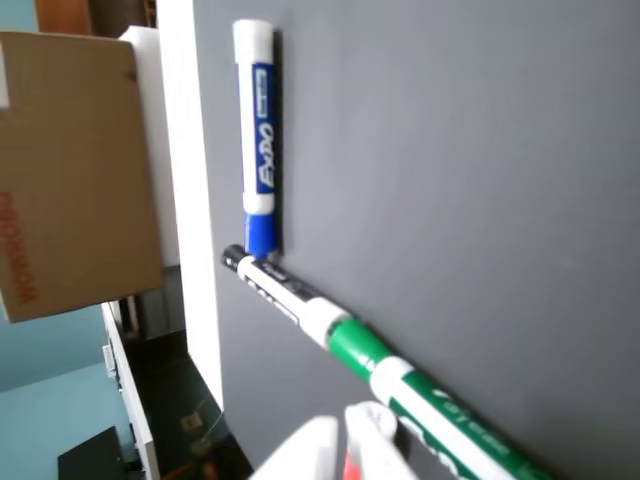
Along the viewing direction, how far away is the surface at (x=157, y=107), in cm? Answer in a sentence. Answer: The surface at (x=157, y=107) has a depth from the camera of 53.7 cm.
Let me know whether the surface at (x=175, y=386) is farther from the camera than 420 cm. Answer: no
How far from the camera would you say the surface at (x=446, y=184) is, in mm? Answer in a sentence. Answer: The distance from the camera to the surface at (x=446, y=184) is 102 mm.
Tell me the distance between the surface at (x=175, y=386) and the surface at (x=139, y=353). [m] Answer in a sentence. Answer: In the real scene, the surface at (x=175, y=386) and the surface at (x=139, y=353) are separated by 0.407 m, point to point.
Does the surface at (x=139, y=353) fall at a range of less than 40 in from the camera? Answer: no
